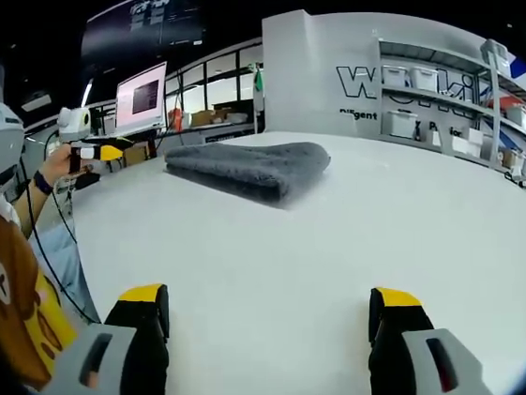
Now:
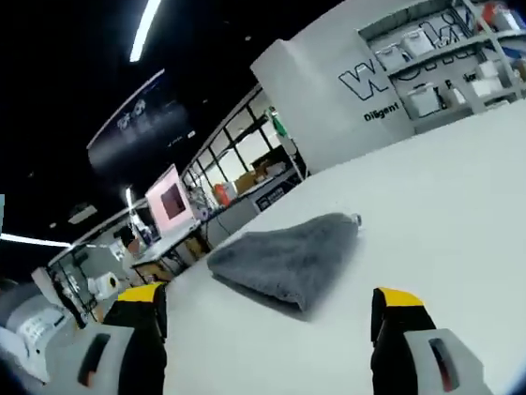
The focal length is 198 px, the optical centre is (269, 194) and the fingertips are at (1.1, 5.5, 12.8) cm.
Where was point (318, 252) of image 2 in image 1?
[299, 161]
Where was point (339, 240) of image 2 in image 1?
[318, 160]
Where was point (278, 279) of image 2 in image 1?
[256, 168]
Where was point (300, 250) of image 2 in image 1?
[278, 158]
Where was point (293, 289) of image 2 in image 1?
[275, 174]
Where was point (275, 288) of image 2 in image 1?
[253, 173]
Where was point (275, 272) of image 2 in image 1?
[251, 166]
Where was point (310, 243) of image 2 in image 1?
[289, 155]
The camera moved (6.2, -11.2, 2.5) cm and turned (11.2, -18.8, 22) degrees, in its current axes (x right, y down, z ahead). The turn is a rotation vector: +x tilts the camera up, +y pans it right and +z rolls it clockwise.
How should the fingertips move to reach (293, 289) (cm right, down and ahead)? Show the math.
Match in image 1: (275, 174)
Lens distortion: too large to triangulate
Depth by eye ≈ 23.0 cm
Right of the camera ≈ 2.9 cm
Down from the camera ≈ 12.1 cm
From the fingertips = (right, down, depth) - fingertips = (2.9, 12.1, 23.0) - (1.1, 5.5, 12.8) = (1.8, 6.6, 10.2) cm
Between the fingers? no
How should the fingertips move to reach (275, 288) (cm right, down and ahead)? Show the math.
Match in image 1: (253, 173)
Lens distortion: too large to triangulate
Depth by eye ≈ 25.7 cm
Right of the camera ≈ 0.7 cm
Down from the camera ≈ 13.3 cm
From the fingertips = (right, down, depth) - fingertips = (0.7, 13.3, 25.7) - (1.1, 5.5, 12.8) = (-0.4, 7.8, 12.9) cm
Between the fingers? no
